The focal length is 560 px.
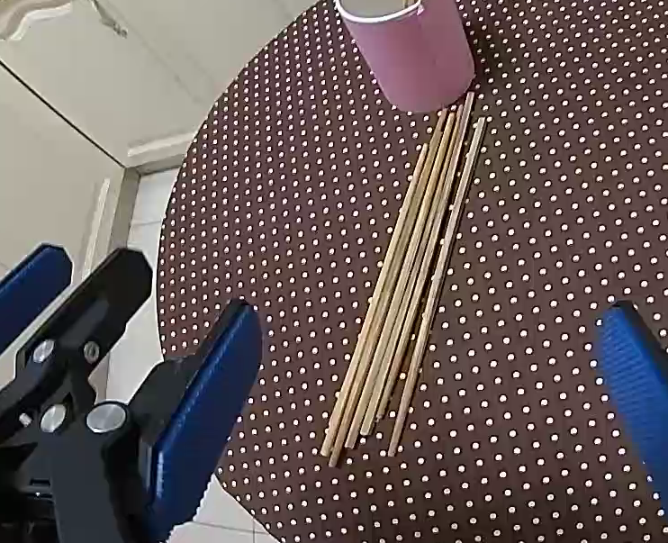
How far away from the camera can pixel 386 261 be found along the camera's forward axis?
374 mm

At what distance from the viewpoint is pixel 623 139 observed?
13.35 inches

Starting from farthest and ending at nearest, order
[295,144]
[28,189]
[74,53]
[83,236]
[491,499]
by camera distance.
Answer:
[83,236] > [28,189] > [74,53] > [295,144] > [491,499]

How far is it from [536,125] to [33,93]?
1.240 meters

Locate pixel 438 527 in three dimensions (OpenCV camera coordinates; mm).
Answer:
(56, 158, 308)

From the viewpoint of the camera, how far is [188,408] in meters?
0.086

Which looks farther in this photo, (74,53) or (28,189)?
(28,189)

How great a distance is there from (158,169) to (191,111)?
12.98 inches

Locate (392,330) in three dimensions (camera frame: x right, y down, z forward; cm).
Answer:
(3.7, 3.9, 36.2)

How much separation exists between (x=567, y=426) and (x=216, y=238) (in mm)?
307

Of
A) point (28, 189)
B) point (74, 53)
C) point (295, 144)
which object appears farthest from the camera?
point (28, 189)

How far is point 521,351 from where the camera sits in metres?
0.326

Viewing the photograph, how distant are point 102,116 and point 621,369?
1385 millimetres

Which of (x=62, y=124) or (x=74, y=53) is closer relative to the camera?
(x=74, y=53)

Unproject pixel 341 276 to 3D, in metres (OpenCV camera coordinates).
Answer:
(0.005, 0.004, 0.397)

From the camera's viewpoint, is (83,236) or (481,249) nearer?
(481,249)

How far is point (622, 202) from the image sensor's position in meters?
0.327

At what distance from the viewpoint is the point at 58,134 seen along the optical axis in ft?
4.121

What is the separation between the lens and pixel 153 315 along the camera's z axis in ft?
4.460

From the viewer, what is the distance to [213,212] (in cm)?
47.2

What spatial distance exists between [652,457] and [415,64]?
0.338 meters

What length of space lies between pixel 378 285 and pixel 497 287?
0.078m

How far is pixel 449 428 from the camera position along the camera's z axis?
0.329 m
